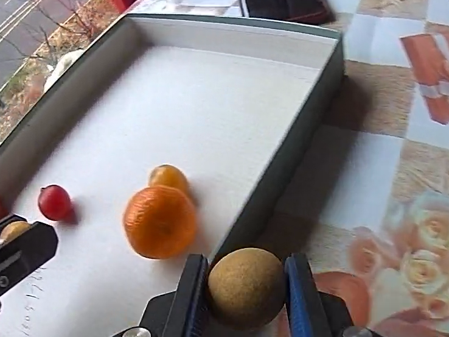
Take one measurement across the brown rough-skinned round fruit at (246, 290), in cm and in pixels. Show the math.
Physical size ~ 2.4 cm
Edge pixels: (239, 249), (254, 328)
Size in pixels = sqrt((254 - 239)**2 + (328 - 249)**2) = 80 px
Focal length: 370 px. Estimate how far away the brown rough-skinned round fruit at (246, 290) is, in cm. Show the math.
Distance from the camera = focal length * physical size / size in pixels = 370 * 2.4 / 80 = 11.1 cm
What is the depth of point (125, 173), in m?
0.240
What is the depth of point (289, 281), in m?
0.108
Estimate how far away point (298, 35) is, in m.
0.240
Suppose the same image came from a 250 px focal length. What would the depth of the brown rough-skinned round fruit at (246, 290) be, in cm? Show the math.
Distance from the camera = focal length * physical size / size in pixels = 250 * 2.4 / 80 = 7.5 cm
